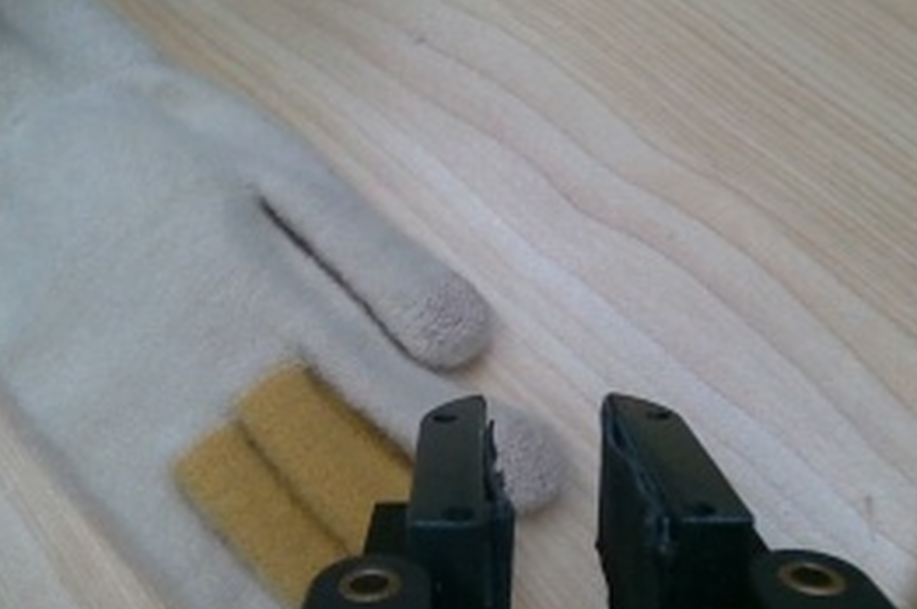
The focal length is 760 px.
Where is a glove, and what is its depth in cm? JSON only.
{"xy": [169, 274], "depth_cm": 15.8}
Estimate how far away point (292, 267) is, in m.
0.164
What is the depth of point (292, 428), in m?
0.151
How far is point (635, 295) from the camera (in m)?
0.180
